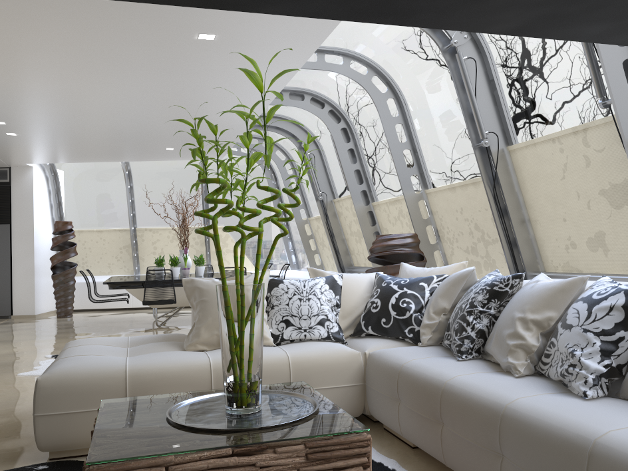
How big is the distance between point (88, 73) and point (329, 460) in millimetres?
4981

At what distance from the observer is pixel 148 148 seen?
977 centimetres

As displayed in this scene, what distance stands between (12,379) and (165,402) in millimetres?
3487

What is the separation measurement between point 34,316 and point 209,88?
708 cm

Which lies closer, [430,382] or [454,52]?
[430,382]

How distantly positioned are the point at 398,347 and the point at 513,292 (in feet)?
2.61

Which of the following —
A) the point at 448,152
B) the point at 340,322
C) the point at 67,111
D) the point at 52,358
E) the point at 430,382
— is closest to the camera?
the point at 430,382

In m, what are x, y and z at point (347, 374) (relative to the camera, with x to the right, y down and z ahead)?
(0.20, 0.83, 3.54)

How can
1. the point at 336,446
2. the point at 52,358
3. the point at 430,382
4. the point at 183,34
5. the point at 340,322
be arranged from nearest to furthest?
the point at 336,446, the point at 430,382, the point at 340,322, the point at 183,34, the point at 52,358

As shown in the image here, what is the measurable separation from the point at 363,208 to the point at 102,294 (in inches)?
267

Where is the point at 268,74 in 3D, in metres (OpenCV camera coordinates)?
(-0.46, -1.64, 6.00)

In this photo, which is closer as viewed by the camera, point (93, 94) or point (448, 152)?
point (448, 152)

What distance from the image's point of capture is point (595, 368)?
2.23m

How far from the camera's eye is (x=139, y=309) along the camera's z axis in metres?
12.4

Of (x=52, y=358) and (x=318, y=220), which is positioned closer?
(x=52, y=358)

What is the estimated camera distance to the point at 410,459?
3.00 metres

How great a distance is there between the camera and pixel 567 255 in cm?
477

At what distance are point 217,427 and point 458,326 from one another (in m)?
1.51

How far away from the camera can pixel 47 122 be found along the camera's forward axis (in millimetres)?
7786

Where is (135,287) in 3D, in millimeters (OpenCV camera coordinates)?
(-2477, 715, 8157)

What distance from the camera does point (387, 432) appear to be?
3.47 metres

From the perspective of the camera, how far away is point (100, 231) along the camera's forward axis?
12488 millimetres

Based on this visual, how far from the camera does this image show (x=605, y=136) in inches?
159
